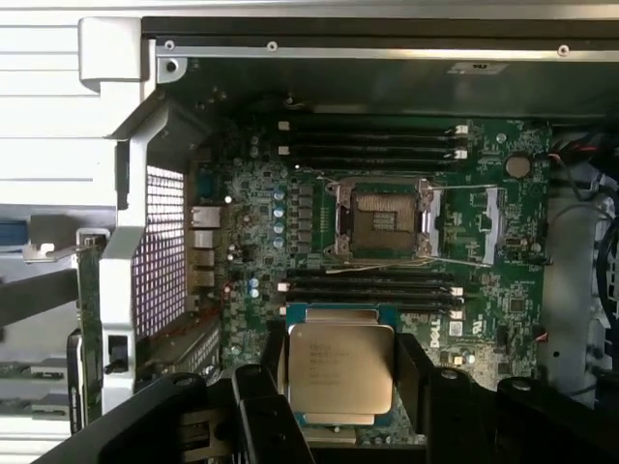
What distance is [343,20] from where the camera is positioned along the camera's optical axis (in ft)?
0.59

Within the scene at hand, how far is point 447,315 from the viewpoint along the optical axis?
1.119 ft

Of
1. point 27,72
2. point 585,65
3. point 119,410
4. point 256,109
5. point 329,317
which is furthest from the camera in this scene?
point 27,72

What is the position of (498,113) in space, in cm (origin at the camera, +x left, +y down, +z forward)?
(-15.9, -10.3, 31.7)

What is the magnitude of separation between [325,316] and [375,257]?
0.20m

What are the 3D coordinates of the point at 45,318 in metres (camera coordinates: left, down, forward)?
(0.255, 0.079, 0.365)

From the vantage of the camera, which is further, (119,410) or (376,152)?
(376,152)

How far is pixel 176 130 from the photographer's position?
23.2 cm

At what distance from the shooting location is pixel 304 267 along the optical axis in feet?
1.12

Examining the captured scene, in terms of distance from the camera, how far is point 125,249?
0.20 m

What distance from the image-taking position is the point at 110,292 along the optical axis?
0.19 meters

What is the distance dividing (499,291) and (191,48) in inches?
12.19

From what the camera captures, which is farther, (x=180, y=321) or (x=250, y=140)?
(x=250, y=140)

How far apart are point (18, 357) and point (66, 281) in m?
0.10

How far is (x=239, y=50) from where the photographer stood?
0.18 meters

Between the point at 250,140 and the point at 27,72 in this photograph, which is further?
the point at 27,72

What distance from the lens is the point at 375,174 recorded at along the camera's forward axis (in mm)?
335

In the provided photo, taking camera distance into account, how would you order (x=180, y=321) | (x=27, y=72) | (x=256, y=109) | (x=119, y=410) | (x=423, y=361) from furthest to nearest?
(x=27, y=72) → (x=256, y=109) → (x=180, y=321) → (x=423, y=361) → (x=119, y=410)

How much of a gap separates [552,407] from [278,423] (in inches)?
2.46

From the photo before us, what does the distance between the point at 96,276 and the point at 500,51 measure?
1.027ft

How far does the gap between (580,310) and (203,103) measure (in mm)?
364

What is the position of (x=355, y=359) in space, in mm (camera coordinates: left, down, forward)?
(-17, 43, 134)

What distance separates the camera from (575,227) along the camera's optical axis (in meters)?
0.34
